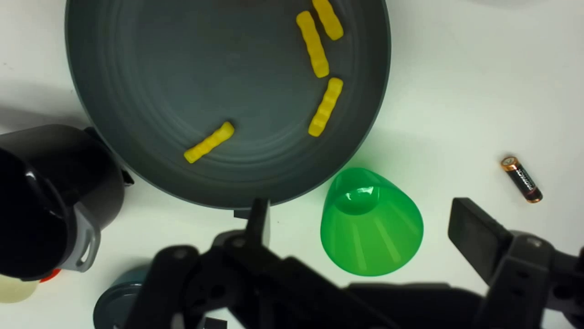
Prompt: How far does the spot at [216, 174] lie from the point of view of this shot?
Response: 31 cm.

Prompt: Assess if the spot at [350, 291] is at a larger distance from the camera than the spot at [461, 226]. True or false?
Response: False.

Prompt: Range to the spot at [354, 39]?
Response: 27 cm.

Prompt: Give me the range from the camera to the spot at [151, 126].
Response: 30 cm.

